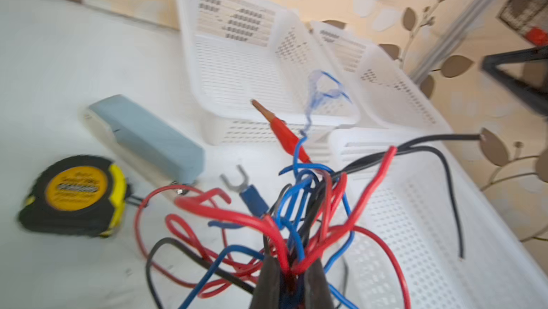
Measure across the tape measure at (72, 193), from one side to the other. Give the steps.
Real span: about 6.9 cm
Opposite edges: (69, 234), (76, 155)
Apparent span = sqrt((76 - 69)^2 + (234 - 155)^2) = 79 px
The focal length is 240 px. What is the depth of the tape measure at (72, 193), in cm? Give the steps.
Distance = focal length * real span / apparent span = 240 * 6.9 / 79 = 21.0 cm
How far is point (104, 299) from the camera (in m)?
0.205
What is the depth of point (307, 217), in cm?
10.6
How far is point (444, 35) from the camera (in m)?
0.781
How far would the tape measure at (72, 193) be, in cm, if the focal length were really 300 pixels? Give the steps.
Distance = focal length * real span / apparent span = 300 * 6.9 / 79 = 26.2 cm
